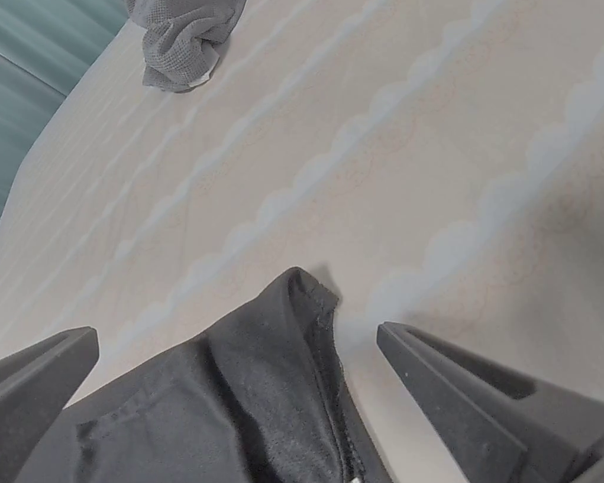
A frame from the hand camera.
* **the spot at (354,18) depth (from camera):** 183 millimetres
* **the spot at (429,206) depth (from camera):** 127 millimetres
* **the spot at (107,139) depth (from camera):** 358 millimetres
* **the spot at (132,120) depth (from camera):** 330 millimetres
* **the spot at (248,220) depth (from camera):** 174 millimetres
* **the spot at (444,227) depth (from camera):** 122 millimetres
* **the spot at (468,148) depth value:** 124 millimetres
